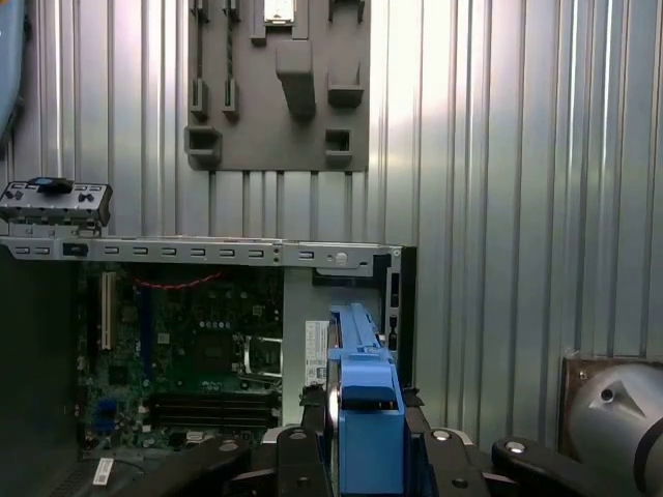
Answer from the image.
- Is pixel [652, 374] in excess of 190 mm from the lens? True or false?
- True.
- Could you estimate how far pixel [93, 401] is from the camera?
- 46.8 cm.
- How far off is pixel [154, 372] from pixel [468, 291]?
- 37.6 cm.
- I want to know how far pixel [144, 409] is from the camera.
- 45.5 cm.
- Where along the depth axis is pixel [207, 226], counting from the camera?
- 47.8 cm.
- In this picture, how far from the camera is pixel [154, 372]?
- 46.7 cm.
